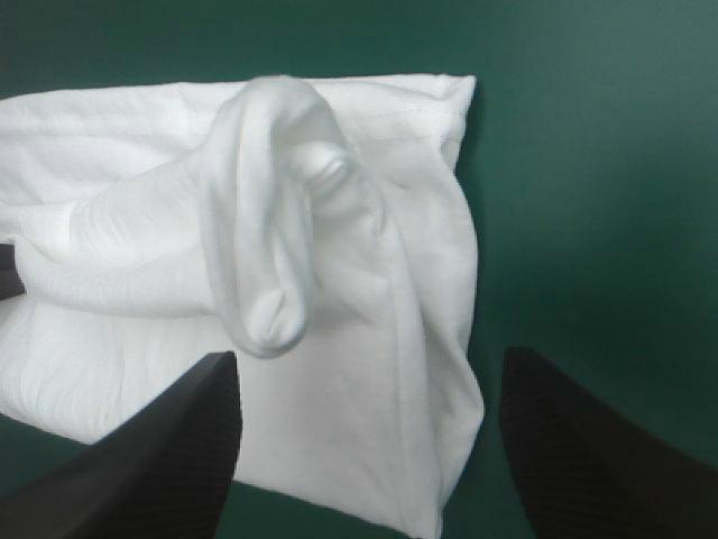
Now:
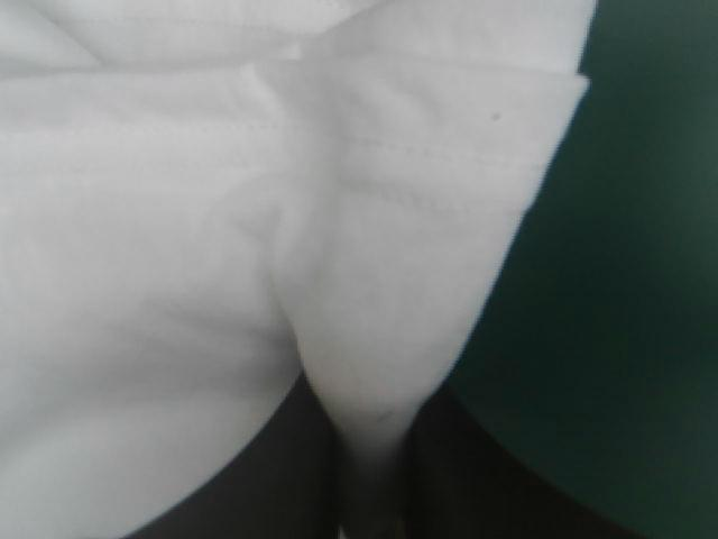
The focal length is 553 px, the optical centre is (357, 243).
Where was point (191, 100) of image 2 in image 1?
out of view
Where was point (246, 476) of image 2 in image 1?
on the gripper
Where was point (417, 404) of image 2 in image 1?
on the gripper
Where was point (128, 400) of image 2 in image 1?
out of view
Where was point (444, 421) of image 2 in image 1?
on the gripper
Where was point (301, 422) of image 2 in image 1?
on the gripper
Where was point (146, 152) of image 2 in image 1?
out of view
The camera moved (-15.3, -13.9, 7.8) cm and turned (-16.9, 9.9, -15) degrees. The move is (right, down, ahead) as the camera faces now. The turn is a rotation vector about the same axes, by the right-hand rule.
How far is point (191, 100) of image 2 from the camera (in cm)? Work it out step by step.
Same point in image 1: out of view, so can't triangulate
Depth by eye: about 12.8 cm
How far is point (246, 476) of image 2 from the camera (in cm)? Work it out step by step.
Same point in image 1: it moves with the camera, so can't triangulate
Depth by eye: about 7.3 cm
